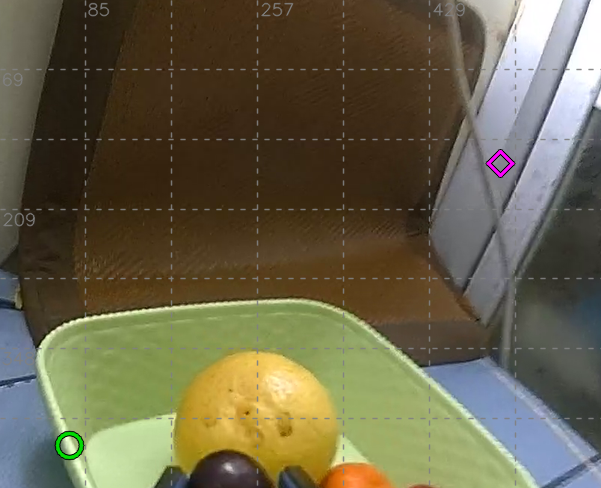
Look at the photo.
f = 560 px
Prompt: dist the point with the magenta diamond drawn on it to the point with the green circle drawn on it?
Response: 19.5 inches

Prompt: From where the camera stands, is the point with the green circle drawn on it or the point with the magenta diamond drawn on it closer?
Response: the point with the green circle drawn on it

